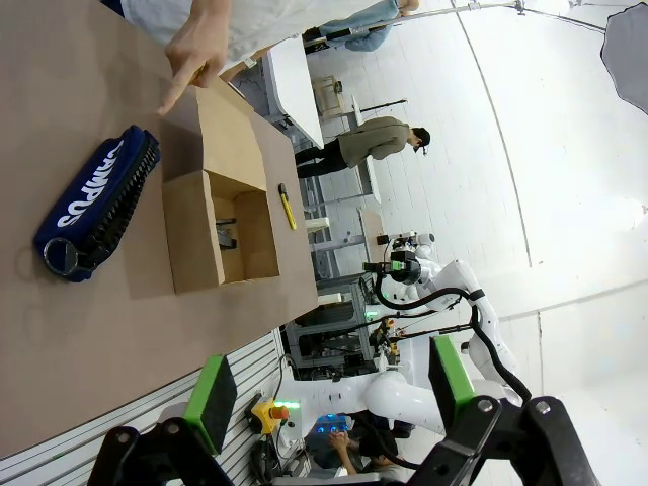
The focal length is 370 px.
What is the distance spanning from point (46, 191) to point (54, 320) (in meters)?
0.145

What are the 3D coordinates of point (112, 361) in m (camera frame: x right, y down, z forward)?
(-0.265, 0.141, 0.390)

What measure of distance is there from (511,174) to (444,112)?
1.044 m

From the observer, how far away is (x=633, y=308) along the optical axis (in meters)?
3.223

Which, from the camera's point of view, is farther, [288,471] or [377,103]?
[377,103]

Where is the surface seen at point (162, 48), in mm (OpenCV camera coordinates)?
(-310, -382, 578)

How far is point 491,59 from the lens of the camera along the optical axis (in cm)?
366.7

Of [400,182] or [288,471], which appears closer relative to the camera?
[288,471]

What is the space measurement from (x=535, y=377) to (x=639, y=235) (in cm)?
213.0

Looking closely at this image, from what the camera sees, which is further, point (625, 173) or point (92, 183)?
point (625, 173)

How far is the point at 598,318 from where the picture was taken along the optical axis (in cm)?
339.9

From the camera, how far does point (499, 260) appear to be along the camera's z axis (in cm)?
381.5

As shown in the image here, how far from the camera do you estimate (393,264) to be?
3.321ft

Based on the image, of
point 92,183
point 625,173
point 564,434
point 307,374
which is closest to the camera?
point 564,434

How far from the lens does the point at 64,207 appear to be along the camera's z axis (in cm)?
33.2

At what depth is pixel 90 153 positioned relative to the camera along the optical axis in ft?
1.327

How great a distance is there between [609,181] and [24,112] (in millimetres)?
4771

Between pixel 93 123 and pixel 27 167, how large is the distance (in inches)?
5.33

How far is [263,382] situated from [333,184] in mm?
3396

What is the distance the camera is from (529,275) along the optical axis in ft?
12.166

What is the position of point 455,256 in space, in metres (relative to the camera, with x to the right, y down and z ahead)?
(1.465, 0.088, 3.974)

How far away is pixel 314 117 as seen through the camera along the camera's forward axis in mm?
1643

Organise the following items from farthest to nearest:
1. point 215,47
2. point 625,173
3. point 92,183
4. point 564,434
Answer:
point 625,173 → point 215,47 → point 92,183 → point 564,434
